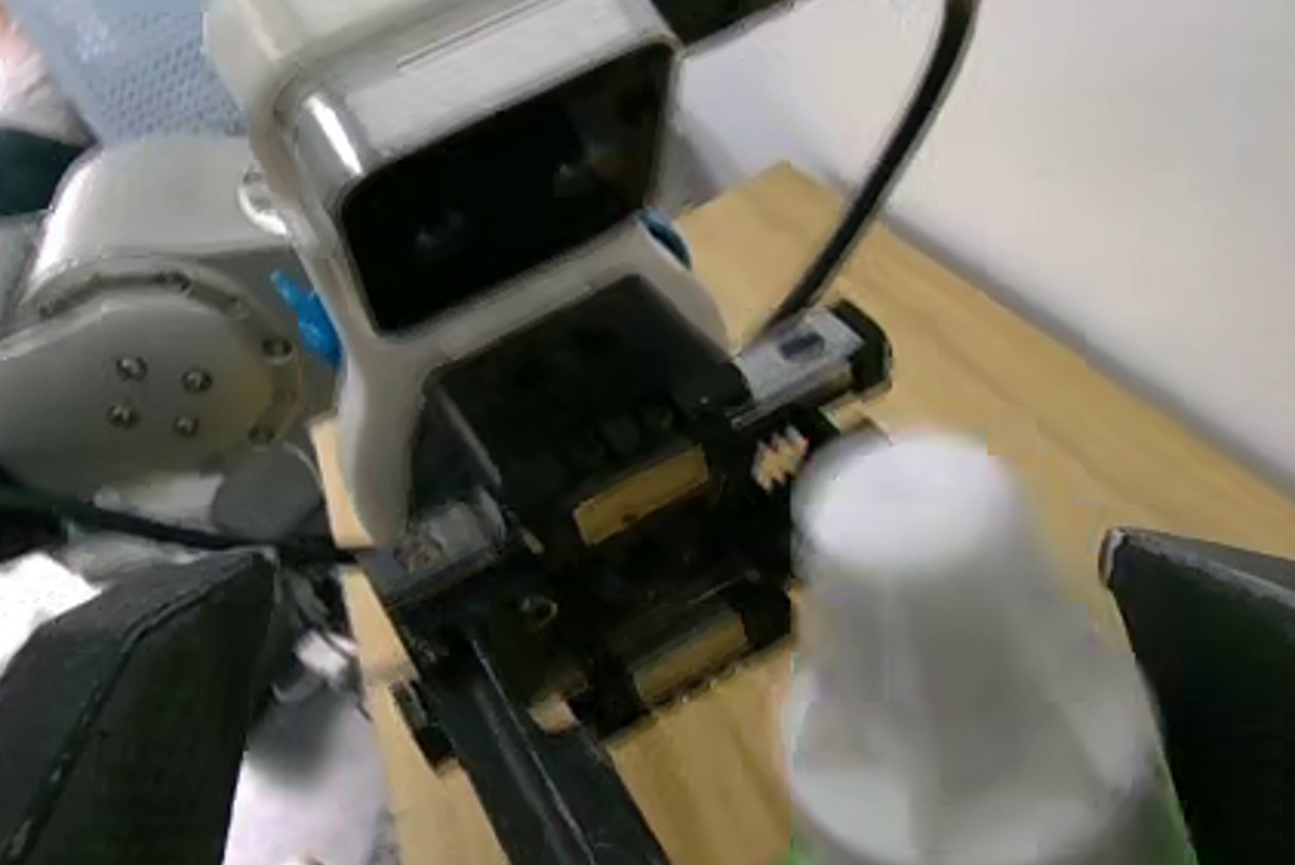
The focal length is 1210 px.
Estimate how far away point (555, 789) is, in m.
0.142
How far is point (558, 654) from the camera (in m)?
0.164
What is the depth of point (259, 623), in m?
0.097
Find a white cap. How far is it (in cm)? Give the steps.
Position in the image: (973, 755)
Edges: (784, 748), (1148, 702)
Apparent size = √((1148 - 784)² + (748 - 702)²) = 367 px
Actual size ≈ 2.6 cm
Depth = focal length · actual size / apparent size = 1210 · 2.6 / 367 = 8.6 cm
